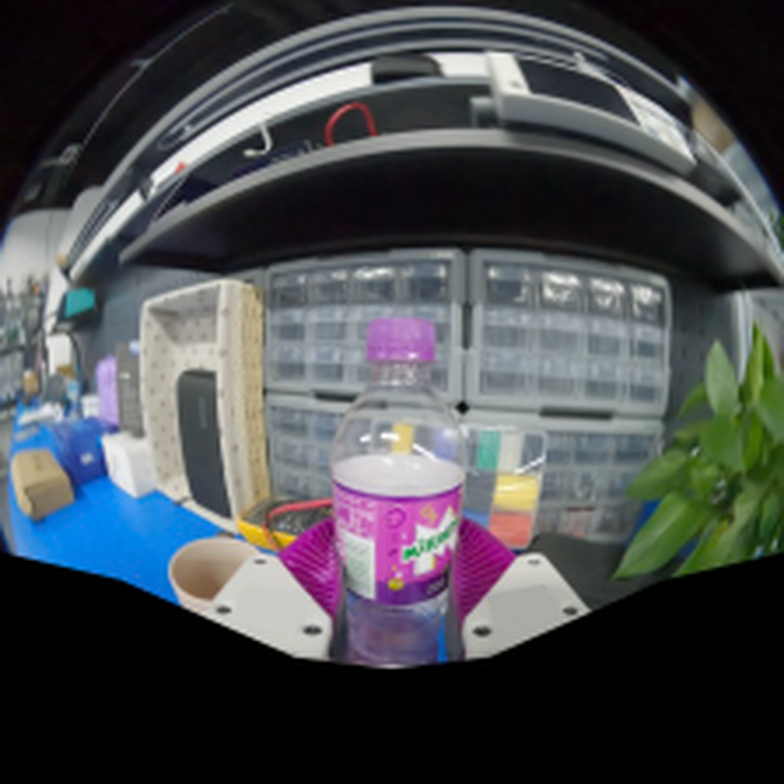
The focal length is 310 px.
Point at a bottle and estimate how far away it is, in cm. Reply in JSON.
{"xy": [397, 453], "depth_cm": 10.0}
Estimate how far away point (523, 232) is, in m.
0.397
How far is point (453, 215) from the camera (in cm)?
35.7
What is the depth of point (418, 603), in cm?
10.6
